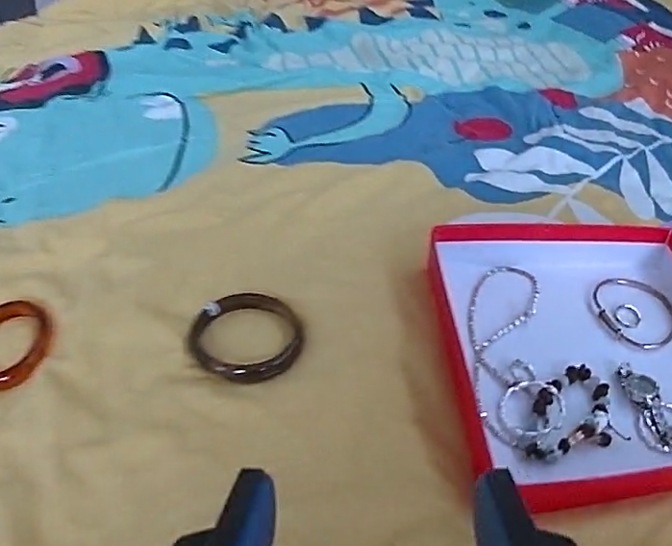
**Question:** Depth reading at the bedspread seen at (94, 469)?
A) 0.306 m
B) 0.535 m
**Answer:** A)

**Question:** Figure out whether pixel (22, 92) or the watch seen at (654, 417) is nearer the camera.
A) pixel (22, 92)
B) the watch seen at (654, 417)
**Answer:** B)

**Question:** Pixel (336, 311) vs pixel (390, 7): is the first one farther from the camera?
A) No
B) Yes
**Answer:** A)

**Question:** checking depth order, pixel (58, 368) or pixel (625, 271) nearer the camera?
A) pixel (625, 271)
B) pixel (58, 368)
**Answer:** B)

